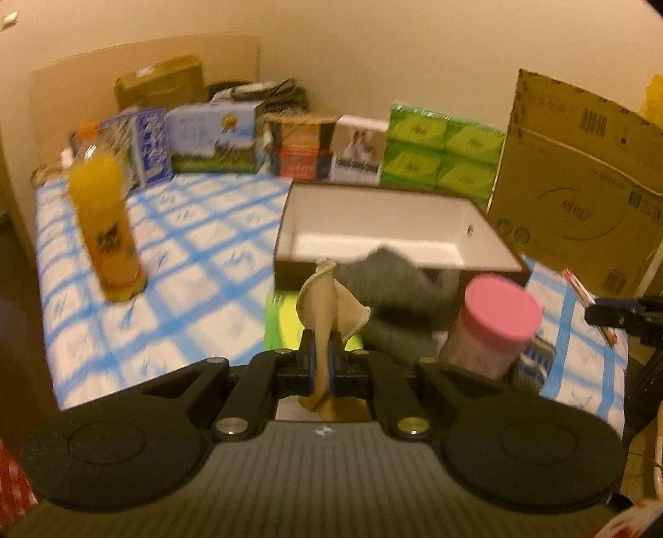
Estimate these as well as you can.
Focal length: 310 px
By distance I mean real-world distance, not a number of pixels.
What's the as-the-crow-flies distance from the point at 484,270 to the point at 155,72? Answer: It comes to 1.497 metres.
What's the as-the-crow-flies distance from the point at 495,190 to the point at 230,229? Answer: It comes to 0.576 metres.
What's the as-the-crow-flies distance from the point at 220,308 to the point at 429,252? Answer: It comes to 0.393 metres.
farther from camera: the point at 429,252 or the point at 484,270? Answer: The point at 429,252 is more distant.
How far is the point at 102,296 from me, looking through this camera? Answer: I'd estimate 0.415 metres.
